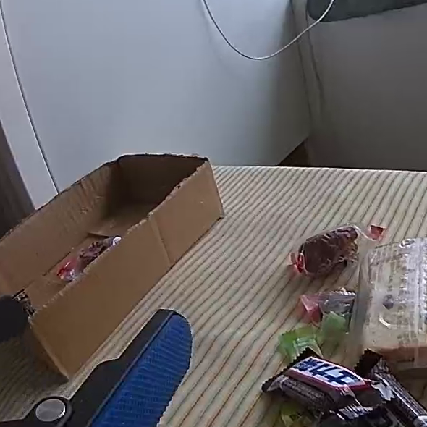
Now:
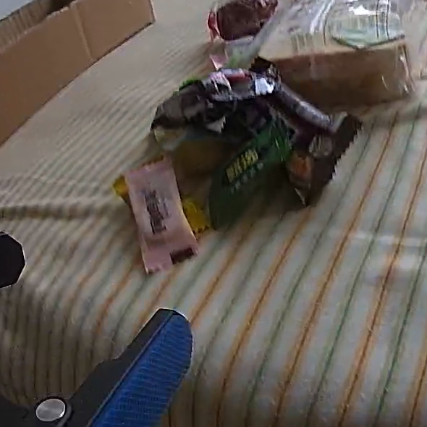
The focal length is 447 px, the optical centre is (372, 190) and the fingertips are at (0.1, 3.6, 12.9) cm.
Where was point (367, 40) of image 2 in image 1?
out of view
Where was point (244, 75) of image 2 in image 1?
[365, 383]
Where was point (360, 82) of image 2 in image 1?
out of view
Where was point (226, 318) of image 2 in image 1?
out of view
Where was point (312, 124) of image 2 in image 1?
out of view
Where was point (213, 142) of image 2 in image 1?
out of view
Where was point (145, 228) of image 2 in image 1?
out of view
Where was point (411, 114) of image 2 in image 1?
out of view
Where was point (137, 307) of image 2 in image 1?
out of view
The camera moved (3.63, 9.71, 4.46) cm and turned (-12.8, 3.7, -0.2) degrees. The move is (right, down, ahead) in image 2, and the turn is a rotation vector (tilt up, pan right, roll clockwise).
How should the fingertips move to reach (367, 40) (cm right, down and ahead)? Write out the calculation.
Match in image 1: out of view, so can't triangulate
Depth ≈ 20.7 cm
Right of the camera ≈ -0.2 cm
Down from the camera ≈ -7.2 cm
From the fingertips = (right, down, depth) - fingertips = (-0.2, -7.2, 20.7) - (0.1, 3.6, 12.9) = (-0.3, -10.8, 7.8) cm
If I closed now, would that point be between the fingertips? no
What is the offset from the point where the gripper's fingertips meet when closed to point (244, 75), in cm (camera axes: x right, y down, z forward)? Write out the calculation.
Match in image 1: (365, 383)
Lens distortion: too large to triangulate
Depth ≈ 18.1 cm
Right of the camera ≈ -5.4 cm
Down from the camera ≈ -4.9 cm
From the fingertips = (right, down, depth) - fingertips = (-5.4, -4.9, 18.1) - (0.1, 3.6, 12.9) = (-5.5, -8.5, 5.2) cm
If I closed now, would that point be between the fingertips? no
